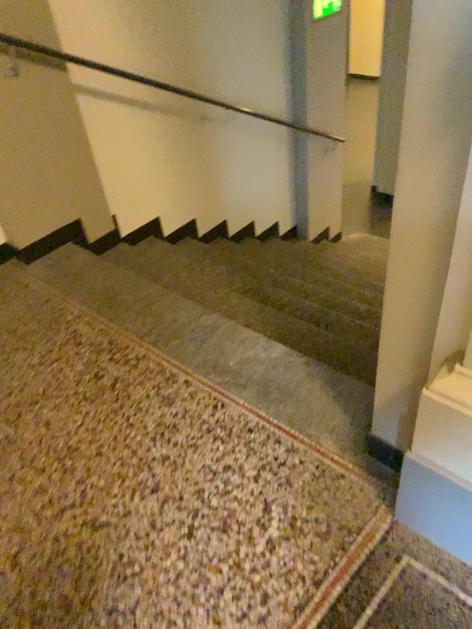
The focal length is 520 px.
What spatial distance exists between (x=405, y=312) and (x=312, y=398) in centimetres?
68

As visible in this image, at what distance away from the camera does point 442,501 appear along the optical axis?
3.90ft

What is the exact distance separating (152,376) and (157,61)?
1940mm

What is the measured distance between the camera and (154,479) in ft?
5.13

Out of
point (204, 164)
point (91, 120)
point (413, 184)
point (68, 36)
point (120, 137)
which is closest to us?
point (413, 184)

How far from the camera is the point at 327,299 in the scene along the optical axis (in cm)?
286

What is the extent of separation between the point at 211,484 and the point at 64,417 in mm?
604

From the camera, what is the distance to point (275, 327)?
2.28 meters

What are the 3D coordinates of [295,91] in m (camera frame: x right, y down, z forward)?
(0.46, -1.65, 3.94)

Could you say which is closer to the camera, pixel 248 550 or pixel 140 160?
pixel 248 550

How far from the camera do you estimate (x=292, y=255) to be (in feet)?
12.7

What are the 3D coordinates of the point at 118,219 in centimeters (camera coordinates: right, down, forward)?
(-70, -54, 313)

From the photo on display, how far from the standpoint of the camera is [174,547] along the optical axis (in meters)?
1.39

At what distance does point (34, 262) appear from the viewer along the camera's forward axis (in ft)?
8.55

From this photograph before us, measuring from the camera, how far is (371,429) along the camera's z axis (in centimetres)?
146

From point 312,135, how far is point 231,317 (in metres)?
2.39

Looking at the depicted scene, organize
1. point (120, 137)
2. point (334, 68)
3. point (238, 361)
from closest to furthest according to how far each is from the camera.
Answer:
1. point (238, 361)
2. point (120, 137)
3. point (334, 68)

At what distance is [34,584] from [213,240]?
107 inches

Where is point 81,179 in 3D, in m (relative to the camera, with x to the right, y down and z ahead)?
(-0.79, -0.66, 2.67)

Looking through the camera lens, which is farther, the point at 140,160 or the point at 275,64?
the point at 275,64

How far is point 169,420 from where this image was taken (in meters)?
1.74

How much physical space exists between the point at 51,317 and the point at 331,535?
1482 mm

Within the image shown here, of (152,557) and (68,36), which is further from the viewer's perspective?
(68,36)
